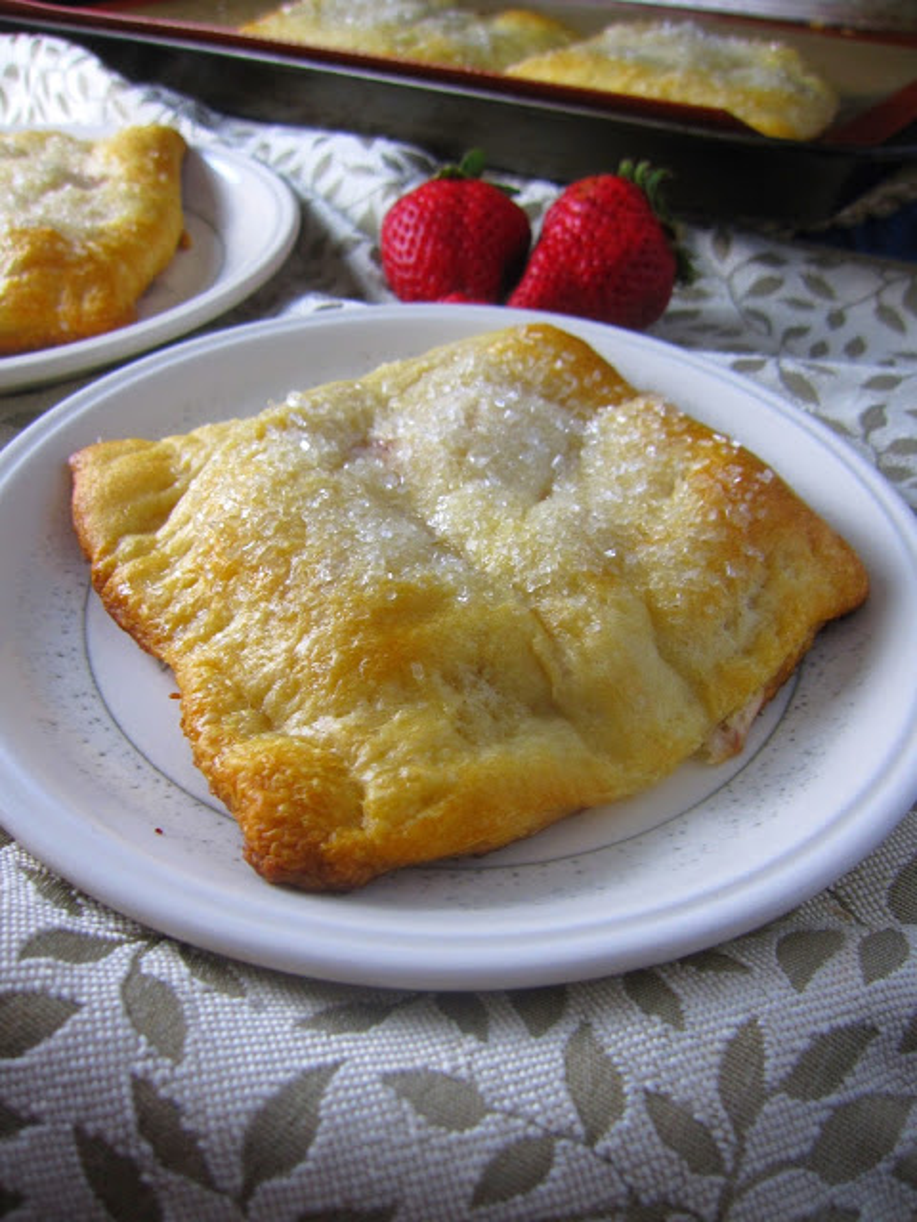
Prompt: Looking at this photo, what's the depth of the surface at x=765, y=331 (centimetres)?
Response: Around 41.1 centimetres

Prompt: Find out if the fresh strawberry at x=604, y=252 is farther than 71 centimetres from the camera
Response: No

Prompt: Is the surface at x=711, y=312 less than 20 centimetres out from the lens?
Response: No

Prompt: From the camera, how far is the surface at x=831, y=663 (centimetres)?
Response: Around 29.7 centimetres

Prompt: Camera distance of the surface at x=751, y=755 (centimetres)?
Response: Around 28.5 centimetres

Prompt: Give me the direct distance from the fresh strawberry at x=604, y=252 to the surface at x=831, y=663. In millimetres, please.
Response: Around 127 millimetres

